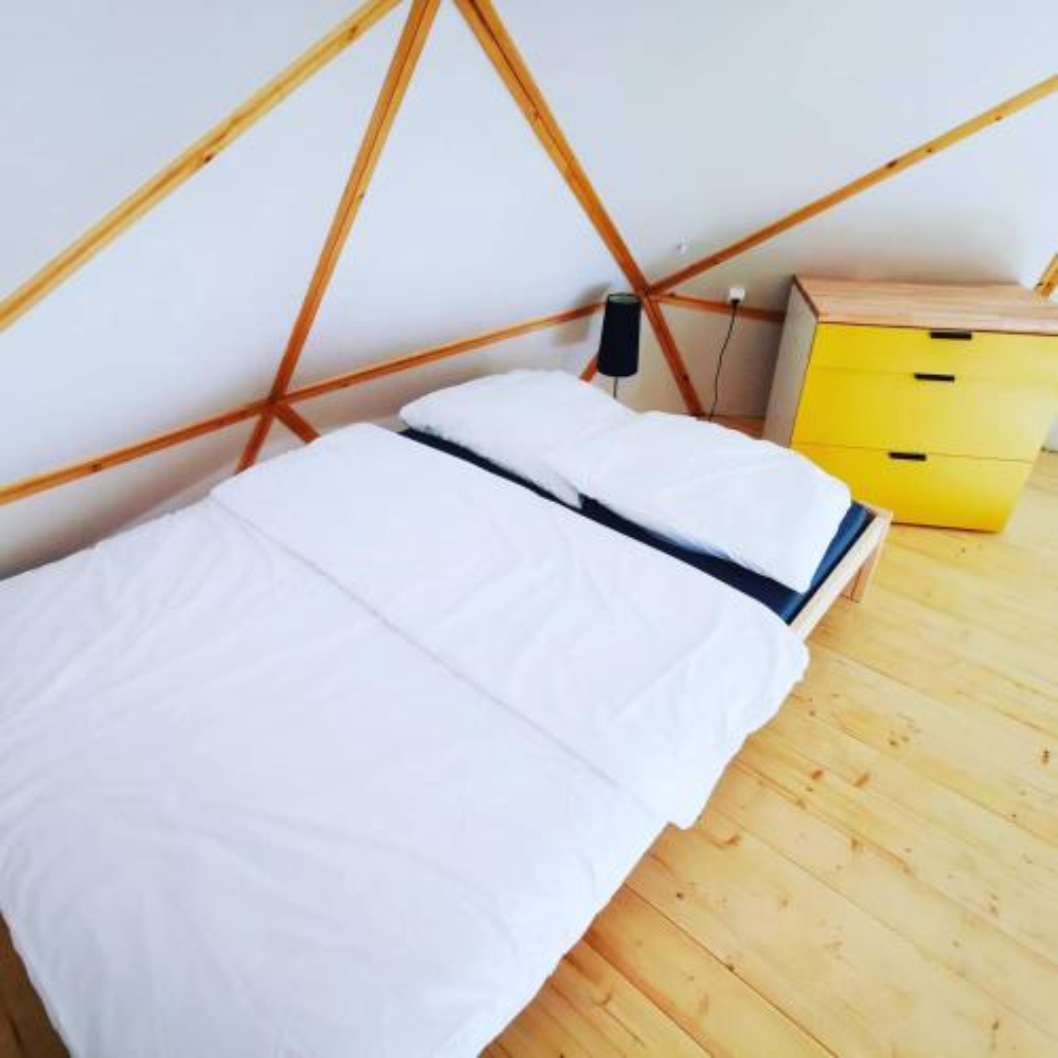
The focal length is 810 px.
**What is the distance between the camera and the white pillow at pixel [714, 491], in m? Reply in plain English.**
The range from the camera to the white pillow at pixel [714, 491] is 1.82m.

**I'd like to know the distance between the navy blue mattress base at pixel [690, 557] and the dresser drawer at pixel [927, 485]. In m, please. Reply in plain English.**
distance from the navy blue mattress base at pixel [690, 557] to the dresser drawer at pixel [927, 485] is roughly 1.08m

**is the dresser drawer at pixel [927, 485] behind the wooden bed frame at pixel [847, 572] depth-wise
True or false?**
True.

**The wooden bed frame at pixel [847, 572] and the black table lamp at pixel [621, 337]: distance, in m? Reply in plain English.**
The real-world distance between the wooden bed frame at pixel [847, 572] and the black table lamp at pixel [621, 337] is approximately 1.13m.

